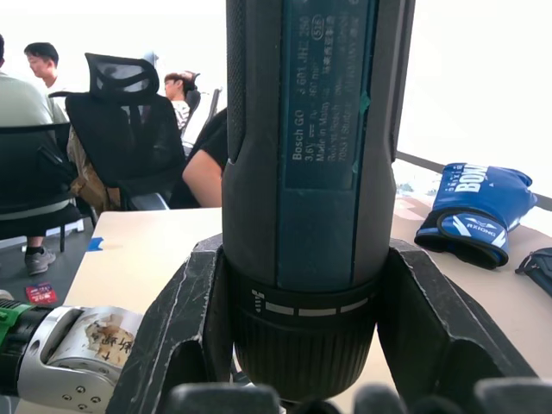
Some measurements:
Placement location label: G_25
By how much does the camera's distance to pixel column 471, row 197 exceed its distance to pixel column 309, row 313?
518 millimeters
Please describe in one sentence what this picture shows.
A dark Bosch power tool is positioned at a gripper above a pale table, with a blue boxing glove to the right and people and office chairs in the background.
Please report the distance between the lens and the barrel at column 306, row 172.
61 millimeters
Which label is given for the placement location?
The placement location label is G_25.
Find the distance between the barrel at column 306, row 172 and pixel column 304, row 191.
4 millimeters
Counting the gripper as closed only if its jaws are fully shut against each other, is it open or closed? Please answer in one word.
Open
